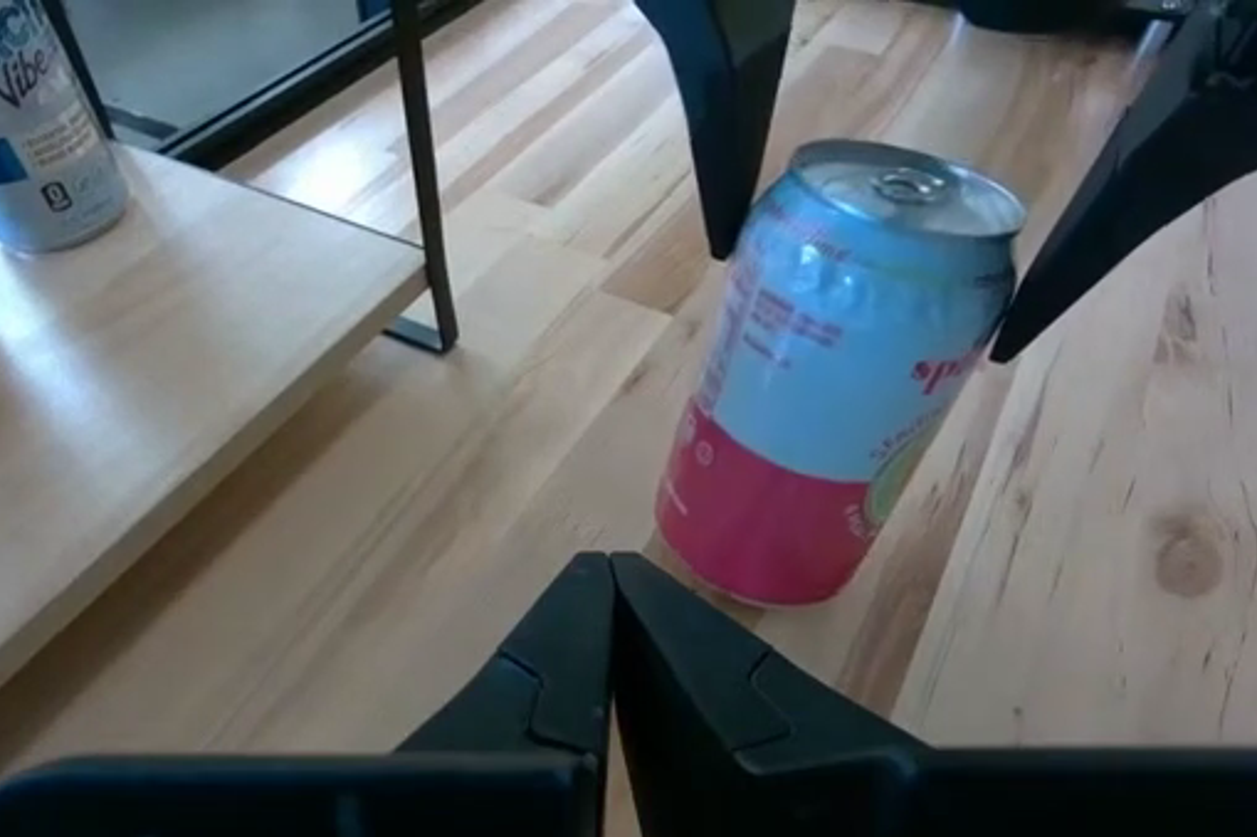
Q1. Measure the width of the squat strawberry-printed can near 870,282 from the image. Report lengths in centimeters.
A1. Approx. 5.8 cm.

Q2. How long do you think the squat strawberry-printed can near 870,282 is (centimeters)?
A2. Approx. 12.6 cm.

